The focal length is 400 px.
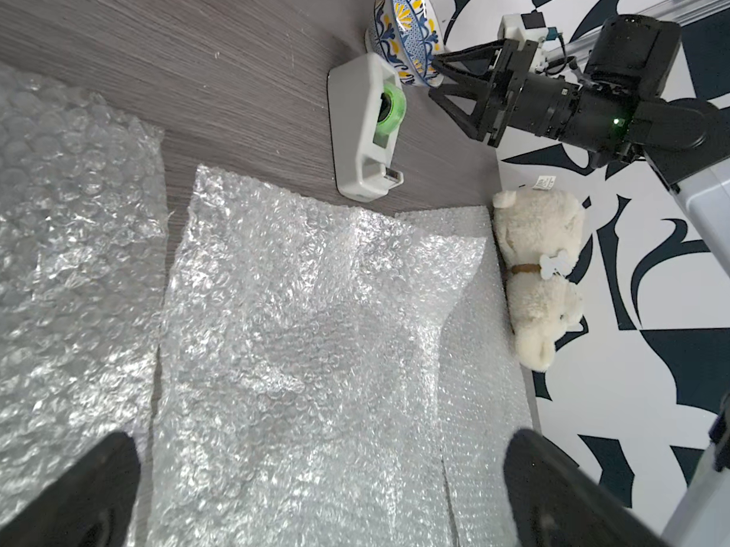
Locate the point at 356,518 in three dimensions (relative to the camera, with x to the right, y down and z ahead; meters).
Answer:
(-0.009, 0.169, 0.314)

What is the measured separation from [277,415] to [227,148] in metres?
0.169

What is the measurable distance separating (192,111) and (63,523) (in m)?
0.220

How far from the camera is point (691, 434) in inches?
27.63

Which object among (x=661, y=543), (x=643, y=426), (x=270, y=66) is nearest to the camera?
(x=661, y=543)

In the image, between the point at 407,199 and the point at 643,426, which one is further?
the point at 643,426

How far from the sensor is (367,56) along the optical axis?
1.113 ft

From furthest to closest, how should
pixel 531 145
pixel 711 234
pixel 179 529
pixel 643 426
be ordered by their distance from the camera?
pixel 531 145 > pixel 643 426 > pixel 711 234 > pixel 179 529

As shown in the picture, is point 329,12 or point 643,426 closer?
point 329,12

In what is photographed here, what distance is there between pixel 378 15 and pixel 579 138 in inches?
9.07

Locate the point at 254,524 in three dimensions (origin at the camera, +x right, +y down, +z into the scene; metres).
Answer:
(-0.066, 0.136, 0.238)

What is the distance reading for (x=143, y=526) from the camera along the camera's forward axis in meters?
0.186

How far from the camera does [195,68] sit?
0.772 ft

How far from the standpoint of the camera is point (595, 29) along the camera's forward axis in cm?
73.7

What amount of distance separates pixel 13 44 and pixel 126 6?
7.0 cm

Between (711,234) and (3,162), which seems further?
(711,234)

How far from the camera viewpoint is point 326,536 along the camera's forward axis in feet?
0.933

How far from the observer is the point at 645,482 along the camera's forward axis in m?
0.735

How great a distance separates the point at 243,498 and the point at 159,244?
0.474ft

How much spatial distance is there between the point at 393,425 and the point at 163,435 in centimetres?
22.0

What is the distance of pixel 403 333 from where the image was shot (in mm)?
410

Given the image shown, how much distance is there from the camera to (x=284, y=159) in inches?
11.75

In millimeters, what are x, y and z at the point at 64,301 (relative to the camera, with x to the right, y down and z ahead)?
(-134, 12, 161)
